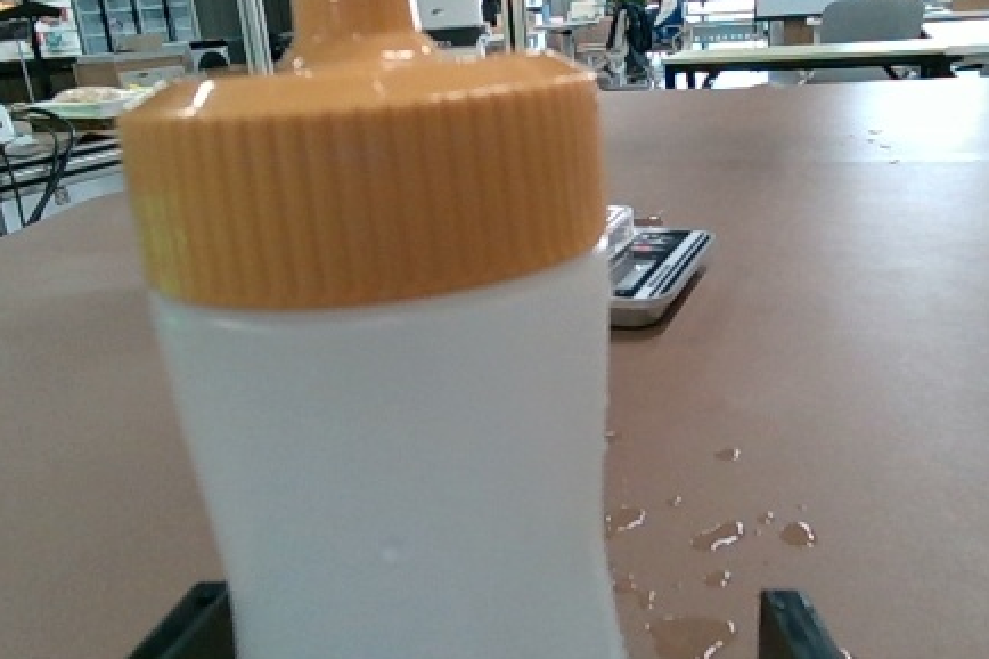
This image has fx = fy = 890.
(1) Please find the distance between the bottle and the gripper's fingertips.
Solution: 0.108 m
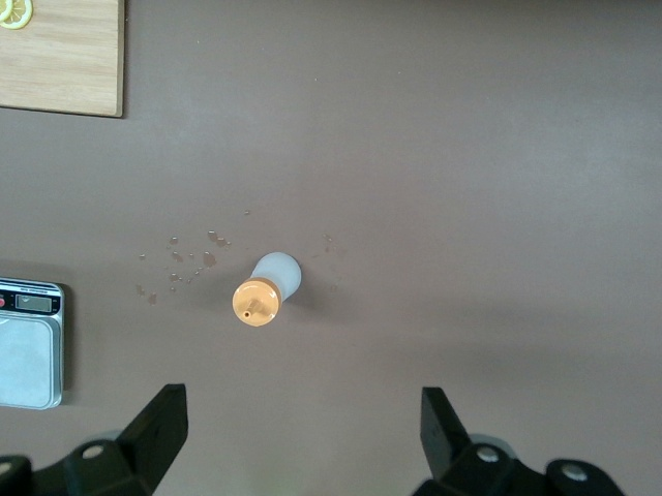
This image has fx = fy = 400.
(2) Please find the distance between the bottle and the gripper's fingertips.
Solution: 0.327 m
